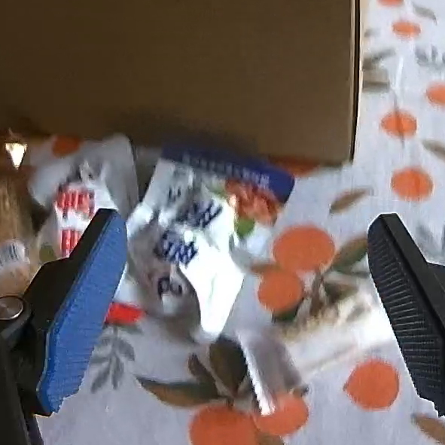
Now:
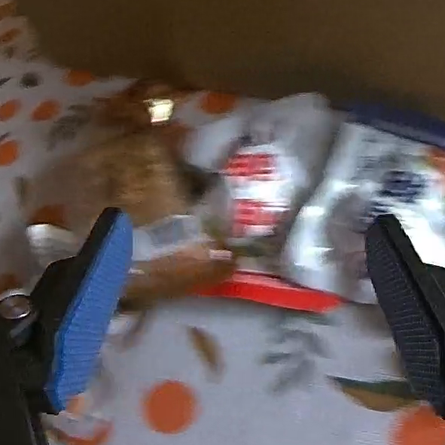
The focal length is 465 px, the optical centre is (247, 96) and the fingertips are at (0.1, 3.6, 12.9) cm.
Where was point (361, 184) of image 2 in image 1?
[164, 212]
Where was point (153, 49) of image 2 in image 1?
[18, 101]
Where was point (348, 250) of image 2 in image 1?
[148, 269]
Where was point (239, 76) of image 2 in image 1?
[83, 122]
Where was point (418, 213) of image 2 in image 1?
[212, 237]
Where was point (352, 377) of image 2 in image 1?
[152, 378]
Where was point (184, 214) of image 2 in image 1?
[16, 242]
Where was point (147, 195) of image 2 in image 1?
out of view
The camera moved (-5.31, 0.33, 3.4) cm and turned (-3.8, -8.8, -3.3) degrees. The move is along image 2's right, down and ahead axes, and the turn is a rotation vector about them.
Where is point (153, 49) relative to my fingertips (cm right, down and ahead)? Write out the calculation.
In image 1: (18, 101)
Lens distortion: too large to triangulate
Depth by eye ≈ 24.1 cm
Right of the camera = (x - centre x) × depth / focal length = (153 - 247) × 24.1 / 465 = -4.9 cm
Down from the camera = (y - centre y) × depth / focal length = (49 - 96) × 24.1 / 465 = -2.4 cm
From the fingertips = (right, down, depth) - fingertips = (-4.9, -2.4, 24.1) - (0.1, 3.6, 12.9) = (-5.0, -6.0, 11.2) cm
Between the fingers? no
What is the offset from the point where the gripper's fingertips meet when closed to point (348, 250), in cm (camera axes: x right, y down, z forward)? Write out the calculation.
In image 1: (148, 269)
Lens distortion: too large to triangulate
Depth by eye ≈ 15.6 cm
Right of the camera ≈ 3.6 cm
Down from the camera ≈ 5.5 cm
From the fingertips = (right, down, depth) - fingertips = (3.6, 5.5, 15.6) - (0.1, 3.6, 12.9) = (3.5, 1.9, 2.7) cm
Between the fingers? no
